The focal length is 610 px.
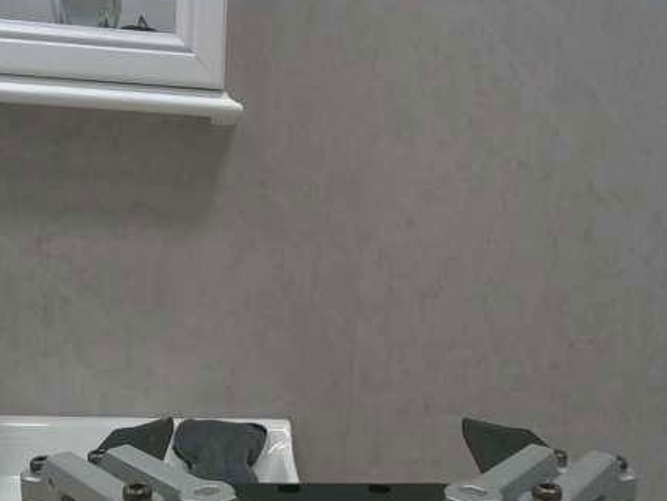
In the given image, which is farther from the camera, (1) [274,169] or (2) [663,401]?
(2) [663,401]

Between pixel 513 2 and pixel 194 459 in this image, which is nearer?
pixel 194 459

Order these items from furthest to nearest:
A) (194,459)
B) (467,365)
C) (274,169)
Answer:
(467,365)
(274,169)
(194,459)

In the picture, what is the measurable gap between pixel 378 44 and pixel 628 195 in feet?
1.271

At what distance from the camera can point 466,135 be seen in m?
0.780

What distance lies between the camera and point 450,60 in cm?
76.5

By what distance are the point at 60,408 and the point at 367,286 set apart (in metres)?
0.411

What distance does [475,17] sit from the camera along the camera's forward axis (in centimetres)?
76.5

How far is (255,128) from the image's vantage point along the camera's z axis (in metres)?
0.726

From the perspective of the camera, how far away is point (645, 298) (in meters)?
0.859

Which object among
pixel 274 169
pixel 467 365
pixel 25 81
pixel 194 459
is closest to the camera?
pixel 25 81

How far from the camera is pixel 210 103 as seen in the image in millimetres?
606

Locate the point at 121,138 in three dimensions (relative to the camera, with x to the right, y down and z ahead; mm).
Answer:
(-244, -129, 694)

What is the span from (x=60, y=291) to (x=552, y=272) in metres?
0.625

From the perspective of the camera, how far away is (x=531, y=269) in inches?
32.32

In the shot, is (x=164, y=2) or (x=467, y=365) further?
(x=467, y=365)

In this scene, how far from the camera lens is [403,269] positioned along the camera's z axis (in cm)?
78.6

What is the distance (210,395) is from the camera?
2.471 ft

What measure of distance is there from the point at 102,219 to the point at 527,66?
54.9 cm

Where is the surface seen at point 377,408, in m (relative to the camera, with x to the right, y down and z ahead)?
(0.057, 0.209, 0.802)

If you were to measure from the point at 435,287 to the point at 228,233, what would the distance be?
0.273 meters

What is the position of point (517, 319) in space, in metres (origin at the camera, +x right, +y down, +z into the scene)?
(0.244, 0.092, 0.826)

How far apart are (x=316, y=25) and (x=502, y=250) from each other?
0.364 meters
